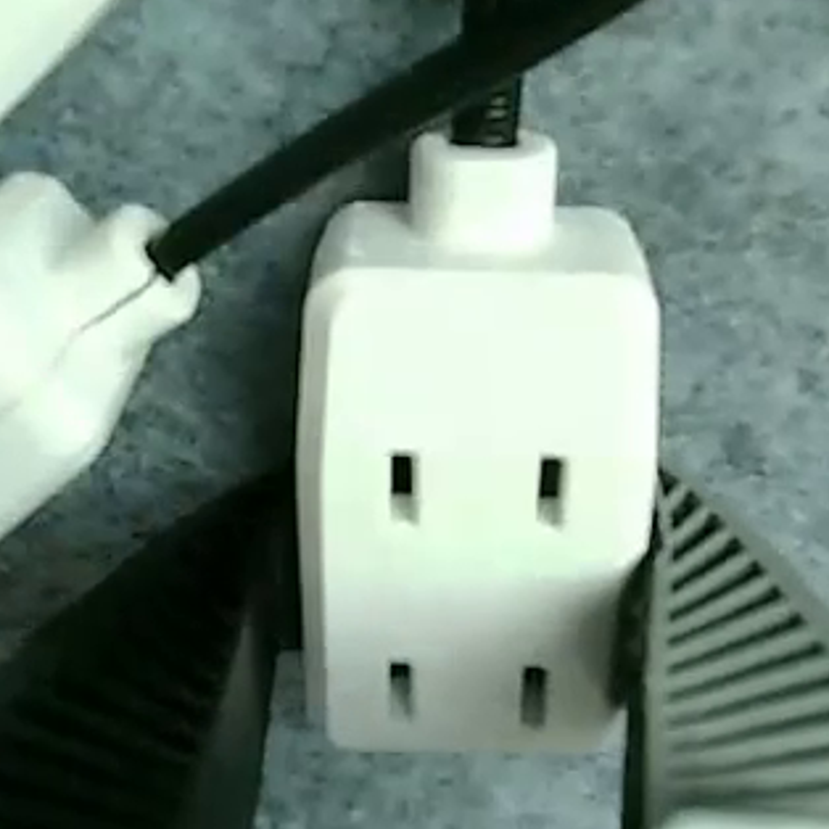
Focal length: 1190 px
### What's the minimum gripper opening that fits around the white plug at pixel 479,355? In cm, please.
My estimate is 2.8 cm.

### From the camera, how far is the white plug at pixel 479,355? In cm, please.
That's 9.0 cm.

